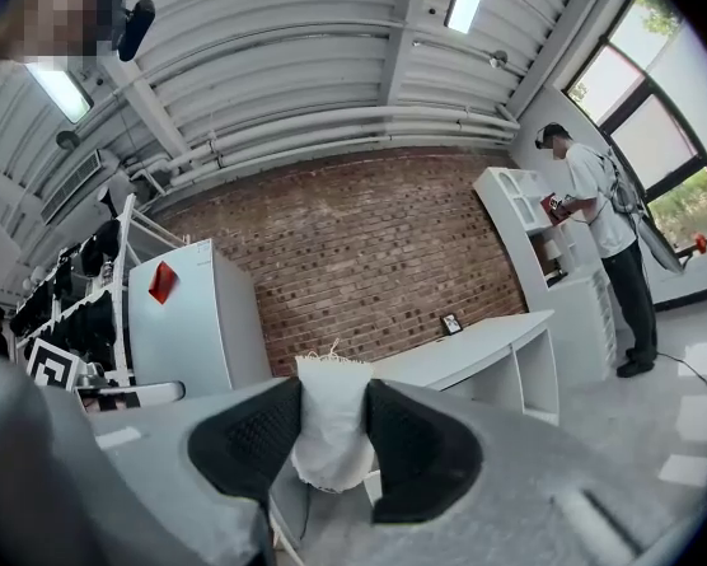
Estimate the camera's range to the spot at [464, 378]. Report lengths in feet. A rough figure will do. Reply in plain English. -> The spot at [464, 378] lies at roughly 2 ft from the camera.
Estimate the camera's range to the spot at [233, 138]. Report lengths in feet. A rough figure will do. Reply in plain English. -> The spot at [233, 138] lies at roughly 3 ft from the camera.
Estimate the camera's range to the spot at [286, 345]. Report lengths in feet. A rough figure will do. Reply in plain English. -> The spot at [286, 345] lies at roughly 4 ft from the camera.
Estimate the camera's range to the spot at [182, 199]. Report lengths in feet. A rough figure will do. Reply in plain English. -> The spot at [182, 199] lies at roughly 4 ft from the camera.
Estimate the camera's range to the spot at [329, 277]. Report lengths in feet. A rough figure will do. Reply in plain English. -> The spot at [329, 277] lies at roughly 4 ft from the camera.
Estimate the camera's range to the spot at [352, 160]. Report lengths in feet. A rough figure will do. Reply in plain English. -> The spot at [352, 160] lies at roughly 5 ft from the camera.
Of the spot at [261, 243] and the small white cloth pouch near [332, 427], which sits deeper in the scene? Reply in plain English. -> Measured from the camera, the farther of the spot at [261, 243] and the small white cloth pouch near [332, 427] is the spot at [261, 243].
